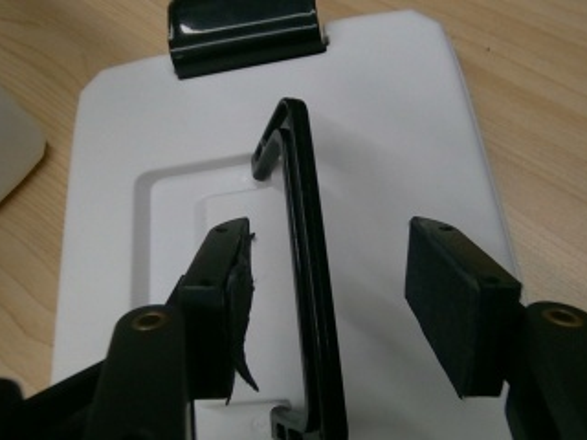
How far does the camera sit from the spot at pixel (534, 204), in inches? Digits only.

6.4

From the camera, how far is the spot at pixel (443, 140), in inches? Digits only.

6.1

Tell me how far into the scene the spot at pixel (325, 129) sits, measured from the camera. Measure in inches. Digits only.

6.4

